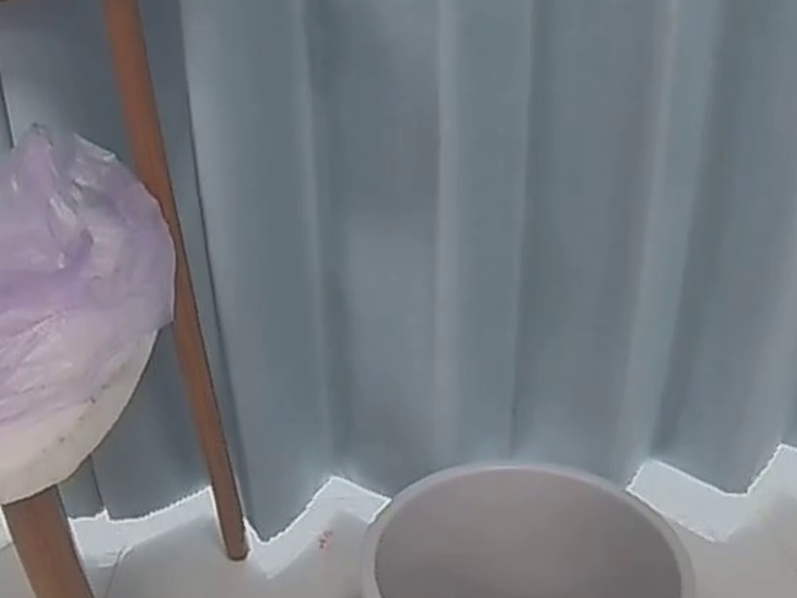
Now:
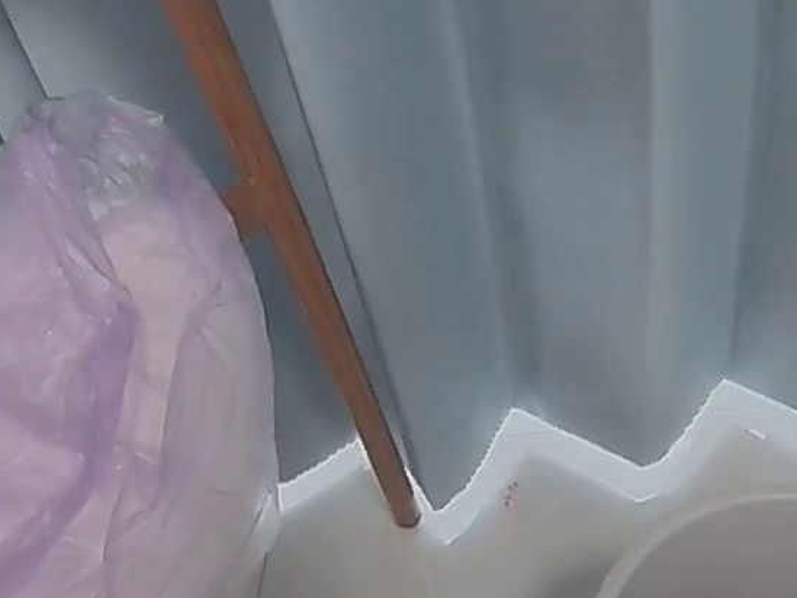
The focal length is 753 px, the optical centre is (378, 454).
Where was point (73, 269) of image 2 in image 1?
[54, 218]
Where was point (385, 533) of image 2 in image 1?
[217, 564]
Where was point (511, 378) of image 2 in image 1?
[332, 444]
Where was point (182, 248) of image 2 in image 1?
[124, 234]
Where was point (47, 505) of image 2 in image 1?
[49, 279]
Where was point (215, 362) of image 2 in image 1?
[144, 256]
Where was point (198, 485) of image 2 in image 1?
[133, 288]
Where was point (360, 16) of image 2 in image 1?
[247, 133]
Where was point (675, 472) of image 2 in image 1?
hidden
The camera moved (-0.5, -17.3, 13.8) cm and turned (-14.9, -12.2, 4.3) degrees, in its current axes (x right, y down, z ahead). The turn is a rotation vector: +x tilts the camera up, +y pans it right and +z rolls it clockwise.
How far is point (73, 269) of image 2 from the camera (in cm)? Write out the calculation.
Match in image 1: (54, 218)
Lens distortion: too large to triangulate
Estimated depth ≈ 27.6 cm
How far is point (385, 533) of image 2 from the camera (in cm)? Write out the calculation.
Match in image 1: (217, 564)
Lens distortion: small
Corrected for the turn = (217, 564) rotated by (14.9, 12.2, -4.3) degrees = (382, 372)
Shift in y = 372 − 533 = -161 px
Pixels from centre = 372 − 454 = -82 px
Depth = (focal length × move down − pixels from centre × move ahead) ÷ shift = (753 × (-17.3) − (-82) × 13.8) ÷ (-161) = (-13026.9 − (-1131.6)) ÷ (-161) = -11895.3 ÷ (-161) = 73.9 cm
